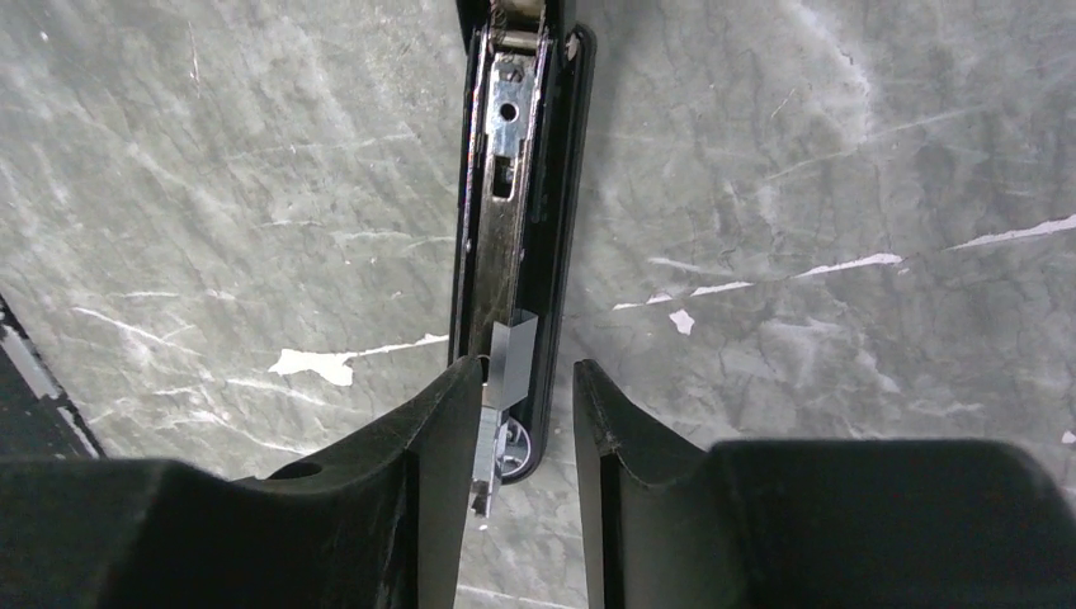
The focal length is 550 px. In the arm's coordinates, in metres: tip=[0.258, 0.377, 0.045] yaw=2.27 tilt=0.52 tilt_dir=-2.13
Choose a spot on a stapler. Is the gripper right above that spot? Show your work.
Stapler: at (528, 43)
Where the gripper would land: (538, 345)
Error right in the image: about 0.001 m
Error up in the image: about 0.080 m
Image right, in the arm's axes = (cos(yaw), sin(yaw)) = (cos(2.27), sin(2.27)) = (-0.644, 0.765)
Image up, in the arm's axes = (-sin(yaw), cos(yaw)) = (-0.765, -0.644)
Move = error right * image right + error up * image up = 0.001 * (-0.644, 0.765) + 0.080 * (-0.765, -0.644) = (-0.062, -0.051) m
Target = tip + move = (0.258, 0.377) + (-0.062, -0.051) = (0.196, 0.326) m
Distance to move = sqrt((-0.062)^2 + (-0.051)^2) = 0.080 m
Lined up (within 0.02 m)? 0.080 >= 0.02, so no
